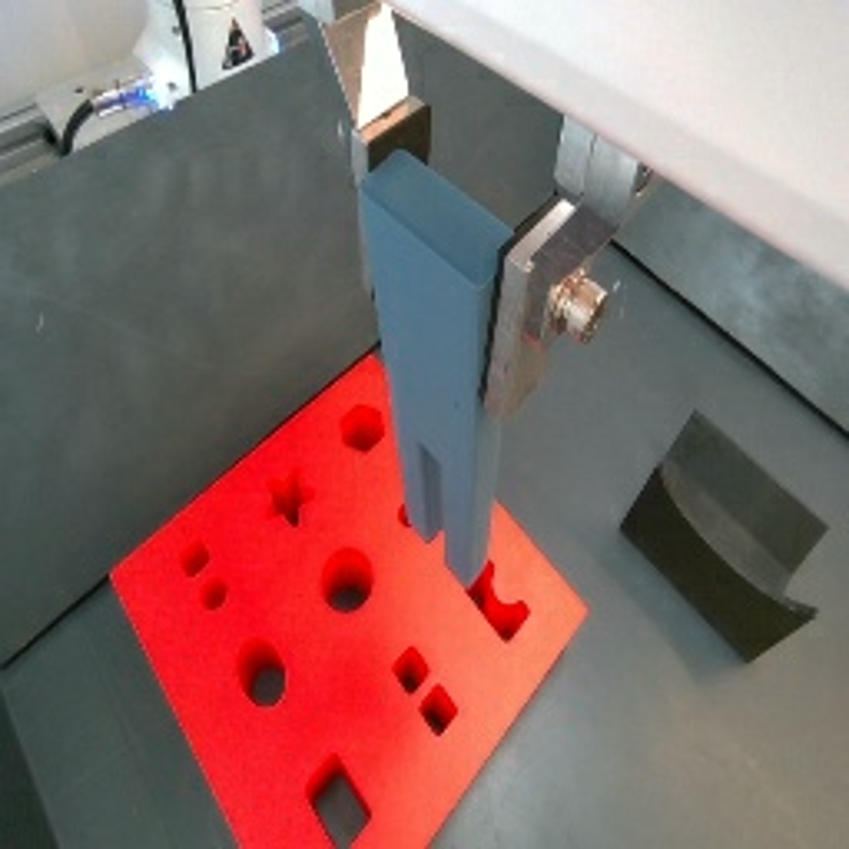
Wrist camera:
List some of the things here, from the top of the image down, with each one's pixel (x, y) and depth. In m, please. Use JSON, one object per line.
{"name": "black curved block", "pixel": [731, 538], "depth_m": 0.436}
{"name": "red board with holes", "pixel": [323, 664], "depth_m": 0.327}

